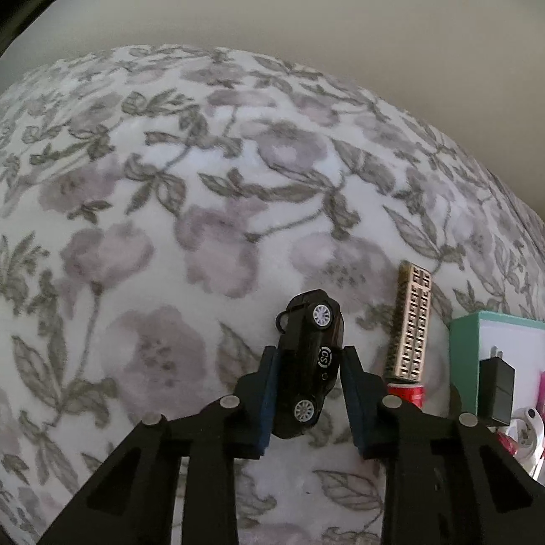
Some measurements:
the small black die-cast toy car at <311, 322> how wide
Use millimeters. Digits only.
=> 25
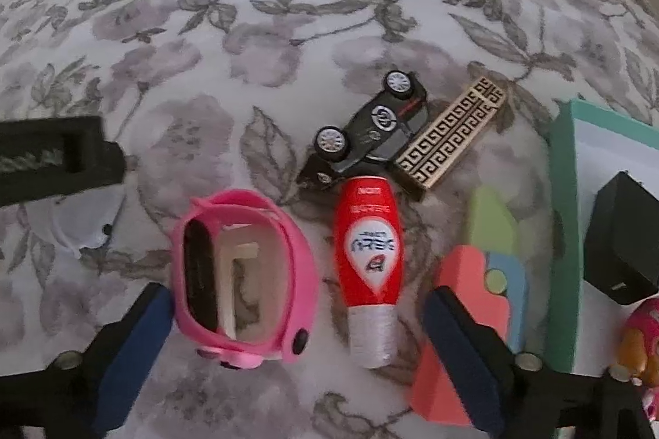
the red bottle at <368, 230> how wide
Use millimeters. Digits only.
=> 25
